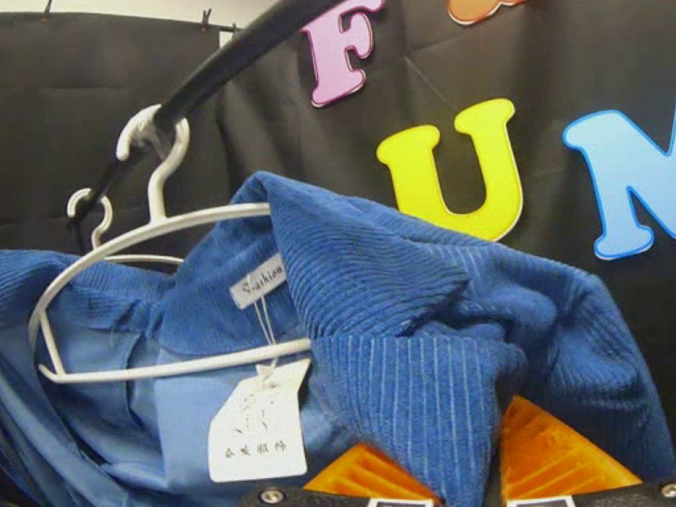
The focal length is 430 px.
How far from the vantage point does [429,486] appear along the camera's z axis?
91 millimetres

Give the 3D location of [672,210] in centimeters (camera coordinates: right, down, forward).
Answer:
(52.6, -6.2, 51.7)

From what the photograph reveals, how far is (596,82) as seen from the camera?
1.890 ft

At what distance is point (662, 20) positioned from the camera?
0.466 metres

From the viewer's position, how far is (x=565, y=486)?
0.078 meters

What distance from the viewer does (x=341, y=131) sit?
93.8 cm

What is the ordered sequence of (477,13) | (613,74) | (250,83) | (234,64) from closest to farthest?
(234,64)
(613,74)
(477,13)
(250,83)

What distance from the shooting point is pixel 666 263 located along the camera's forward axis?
53.1 cm

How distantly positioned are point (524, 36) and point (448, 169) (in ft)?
1.121

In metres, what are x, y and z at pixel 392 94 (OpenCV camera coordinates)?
(0.105, -0.387, 0.851)

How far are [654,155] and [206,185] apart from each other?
40.35 inches

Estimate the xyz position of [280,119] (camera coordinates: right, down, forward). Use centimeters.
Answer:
(-16.4, -37.8, 104.3)

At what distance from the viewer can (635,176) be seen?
55.4cm

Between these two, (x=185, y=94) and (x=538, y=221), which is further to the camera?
(x=538, y=221)

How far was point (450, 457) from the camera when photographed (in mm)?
97

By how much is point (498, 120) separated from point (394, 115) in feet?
0.774

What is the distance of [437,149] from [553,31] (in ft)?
1.172

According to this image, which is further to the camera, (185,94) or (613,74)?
(613,74)

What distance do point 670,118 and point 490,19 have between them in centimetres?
43.6

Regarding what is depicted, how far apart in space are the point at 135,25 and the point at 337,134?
82.2 centimetres

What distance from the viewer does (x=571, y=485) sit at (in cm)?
7.8

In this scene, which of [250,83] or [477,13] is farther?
[250,83]

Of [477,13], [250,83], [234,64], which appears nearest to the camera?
[234,64]
